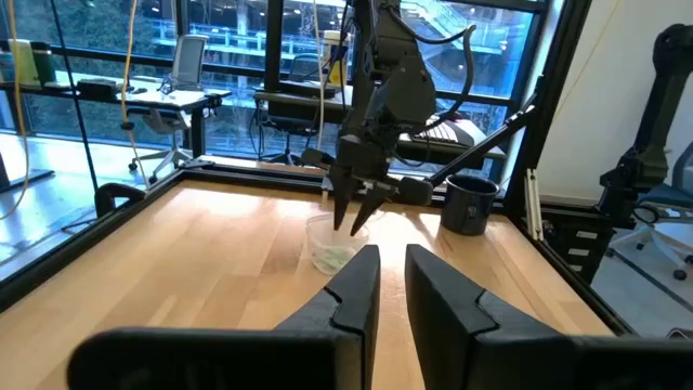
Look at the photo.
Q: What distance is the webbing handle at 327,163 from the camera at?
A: I can't spot any webbing handle.
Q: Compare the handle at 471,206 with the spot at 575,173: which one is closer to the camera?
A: the handle at 471,206
